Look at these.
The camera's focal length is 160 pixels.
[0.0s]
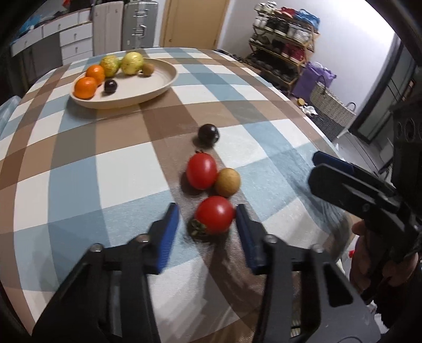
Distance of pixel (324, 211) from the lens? ~191 millimeters
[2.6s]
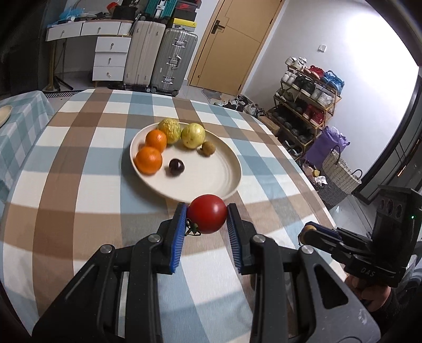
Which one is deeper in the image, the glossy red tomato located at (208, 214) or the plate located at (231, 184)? The plate
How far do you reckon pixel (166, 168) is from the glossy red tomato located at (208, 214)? ~210 millimeters
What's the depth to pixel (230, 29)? ~1980 millimeters
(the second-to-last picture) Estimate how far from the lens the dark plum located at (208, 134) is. ~204 millimeters
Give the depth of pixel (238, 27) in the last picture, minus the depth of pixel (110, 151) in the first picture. 1801 millimeters
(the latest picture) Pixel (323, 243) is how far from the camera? ~120 millimeters
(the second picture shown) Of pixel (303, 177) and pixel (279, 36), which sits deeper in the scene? Pixel (279, 36)
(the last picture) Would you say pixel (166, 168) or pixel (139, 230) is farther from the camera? Pixel (166, 168)
